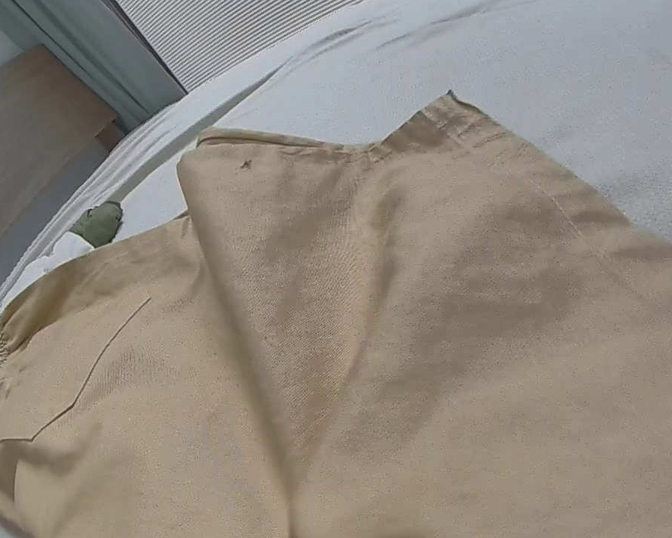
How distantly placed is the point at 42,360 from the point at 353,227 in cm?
25.6

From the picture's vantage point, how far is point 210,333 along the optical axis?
0.640ft

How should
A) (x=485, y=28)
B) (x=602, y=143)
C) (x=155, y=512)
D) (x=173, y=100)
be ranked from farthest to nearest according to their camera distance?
(x=173, y=100), (x=485, y=28), (x=602, y=143), (x=155, y=512)

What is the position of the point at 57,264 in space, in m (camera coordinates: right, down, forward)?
(-0.320, -0.018, 0.392)

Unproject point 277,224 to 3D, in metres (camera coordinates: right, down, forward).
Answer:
(-0.028, -0.022, 0.189)

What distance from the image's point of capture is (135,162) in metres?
0.74

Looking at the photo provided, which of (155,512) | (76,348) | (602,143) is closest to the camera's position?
(155,512)

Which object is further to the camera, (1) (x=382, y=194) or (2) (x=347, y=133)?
(2) (x=347, y=133)

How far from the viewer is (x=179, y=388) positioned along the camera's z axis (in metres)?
0.17

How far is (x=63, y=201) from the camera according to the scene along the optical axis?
1.03 meters

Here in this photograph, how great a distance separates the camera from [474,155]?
0.637ft

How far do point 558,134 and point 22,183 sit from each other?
4.107ft

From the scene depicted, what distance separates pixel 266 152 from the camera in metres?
0.24

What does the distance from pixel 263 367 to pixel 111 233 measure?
41.3cm

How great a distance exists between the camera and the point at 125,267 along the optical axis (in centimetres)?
26.5

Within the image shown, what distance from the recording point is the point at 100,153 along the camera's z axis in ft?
3.96

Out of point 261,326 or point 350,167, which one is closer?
point 261,326

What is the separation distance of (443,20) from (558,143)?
31.3 centimetres

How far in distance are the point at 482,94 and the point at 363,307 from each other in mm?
170

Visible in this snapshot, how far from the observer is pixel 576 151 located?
0.16 metres

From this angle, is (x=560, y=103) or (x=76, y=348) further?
(x=76, y=348)

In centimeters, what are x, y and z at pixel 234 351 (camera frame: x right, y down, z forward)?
(-4.8, 3.8, 17.8)

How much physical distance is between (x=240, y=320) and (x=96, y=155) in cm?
135.7
